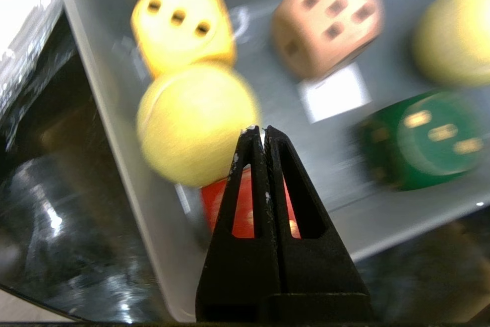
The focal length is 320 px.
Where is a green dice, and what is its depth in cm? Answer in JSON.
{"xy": [423, 144], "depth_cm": 16.7}
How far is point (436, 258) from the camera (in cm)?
22.1
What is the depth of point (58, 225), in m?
0.214
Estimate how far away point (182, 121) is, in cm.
14.0
